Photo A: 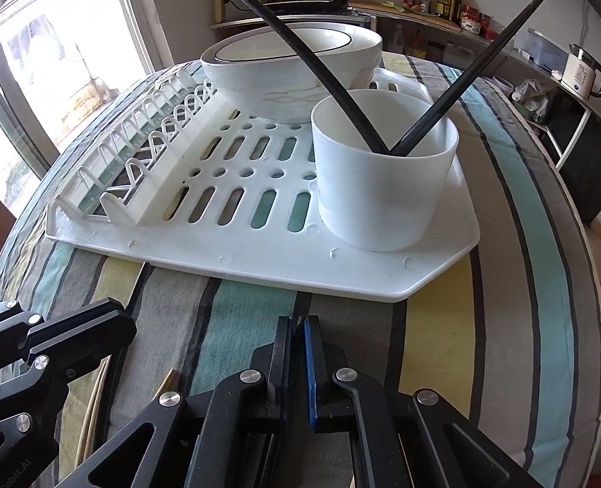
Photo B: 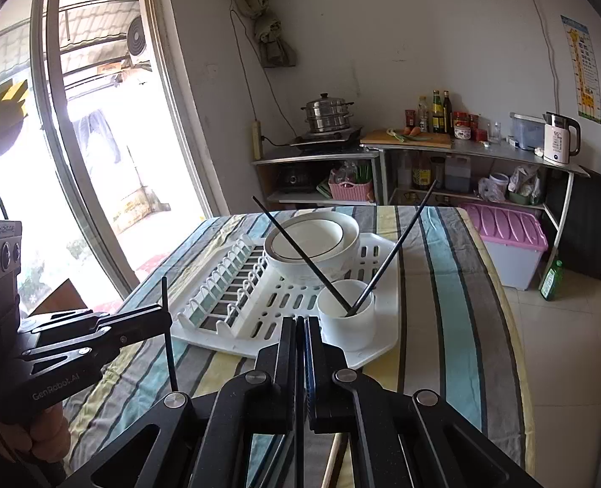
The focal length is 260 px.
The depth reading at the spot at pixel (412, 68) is 1.153 m.
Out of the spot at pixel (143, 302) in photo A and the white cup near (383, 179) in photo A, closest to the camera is the white cup near (383, 179) in photo A.
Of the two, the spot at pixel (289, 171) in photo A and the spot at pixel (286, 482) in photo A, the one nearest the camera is the spot at pixel (286, 482) in photo A.
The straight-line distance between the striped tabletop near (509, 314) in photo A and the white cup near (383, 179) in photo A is 0.119 m.
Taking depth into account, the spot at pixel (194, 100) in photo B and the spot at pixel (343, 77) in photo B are 0.915 m apart.
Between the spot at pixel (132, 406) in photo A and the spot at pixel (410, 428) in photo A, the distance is 0.142 m.
